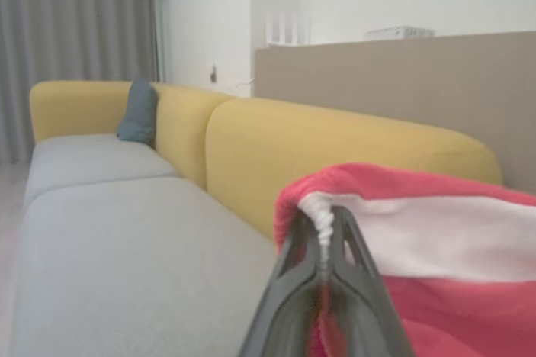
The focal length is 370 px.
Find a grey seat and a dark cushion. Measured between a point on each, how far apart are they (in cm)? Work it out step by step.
Grey seat: pixel (75, 159), depth ~ 170.1 cm
Dark cushion: pixel (136, 126), depth ~ 217.1 cm
Gap across the image ~ 23.2 cm
Depth gap = 217.1 - 170.1 = 47.0 cm
Distance = sqrt(gap across the image**2 + depth gap**2) = sqrt(23.2**2 + 47.0**2) = 52.4 cm
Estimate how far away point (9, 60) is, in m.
2.775
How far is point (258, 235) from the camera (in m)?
1.030
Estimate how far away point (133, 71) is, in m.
3.300
